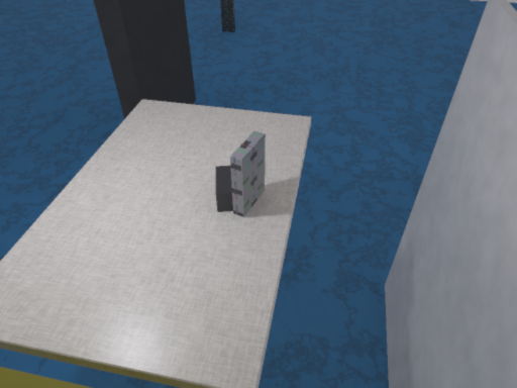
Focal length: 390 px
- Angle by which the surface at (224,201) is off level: 90°
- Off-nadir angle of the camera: 48°
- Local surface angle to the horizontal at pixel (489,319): 90°
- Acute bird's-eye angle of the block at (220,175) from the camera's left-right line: 85°
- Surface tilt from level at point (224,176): 0°
